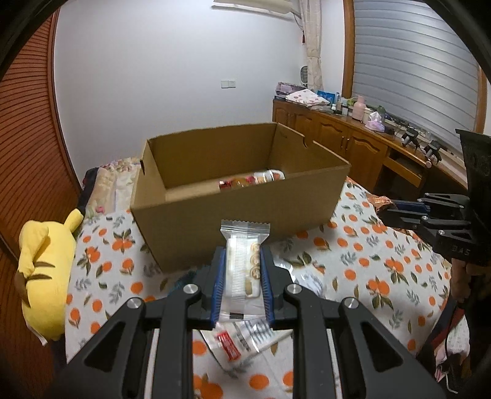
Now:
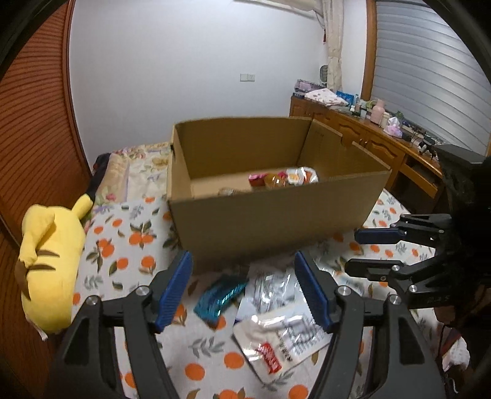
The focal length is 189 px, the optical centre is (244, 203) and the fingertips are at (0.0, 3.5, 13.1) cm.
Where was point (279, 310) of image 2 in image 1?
[236, 302]
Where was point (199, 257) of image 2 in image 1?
[166, 258]
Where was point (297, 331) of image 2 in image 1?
[253, 322]
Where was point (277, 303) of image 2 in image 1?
[234, 296]
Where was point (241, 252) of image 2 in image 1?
[206, 251]
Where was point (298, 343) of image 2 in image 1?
[255, 333]
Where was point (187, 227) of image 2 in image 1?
[150, 232]
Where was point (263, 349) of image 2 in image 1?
[222, 337]
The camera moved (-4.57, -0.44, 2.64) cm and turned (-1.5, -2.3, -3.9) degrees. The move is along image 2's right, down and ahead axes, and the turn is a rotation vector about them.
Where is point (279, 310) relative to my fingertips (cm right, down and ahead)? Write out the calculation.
Same point in image 1: (236, 302)
Lens distortion: too large to triangulate
Depth ≈ 17.4 cm
Right of the camera ≈ 3.7 cm
Down from the camera ≈ 11.2 cm
From the fingertips = (right, down, depth) - fingertips = (3.7, 11.2, 17.4) - (0.0, 3.5, 13.1) = (3.7, 7.7, 4.3) cm
Between the fingers? no
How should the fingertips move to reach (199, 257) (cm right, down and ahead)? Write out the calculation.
Same point in image 1: (166, 258)
Lens distortion: too large to triangulate
Depth ≈ 19.8 cm
Right of the camera ≈ -5.0 cm
Down from the camera ≈ 6.0 cm
From the fingertips = (right, down, depth) - fingertips = (-5.0, 6.0, 19.8) - (0.0, 3.5, 13.1) = (-5.0, 2.5, 6.7) cm
Between the fingers? no
